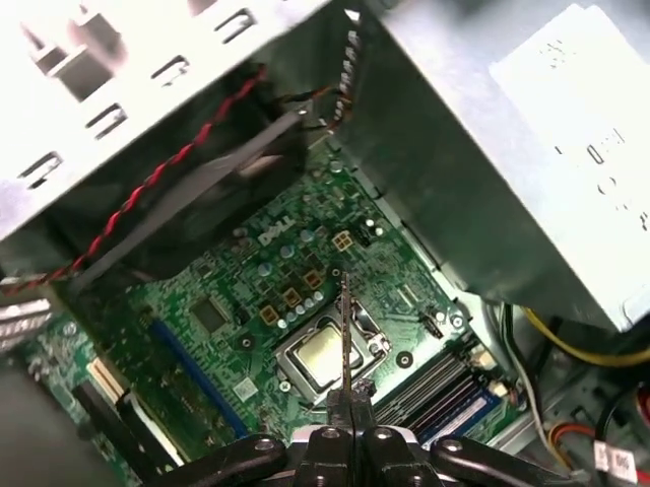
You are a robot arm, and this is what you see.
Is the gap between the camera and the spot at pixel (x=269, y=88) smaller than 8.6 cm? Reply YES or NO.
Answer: NO.
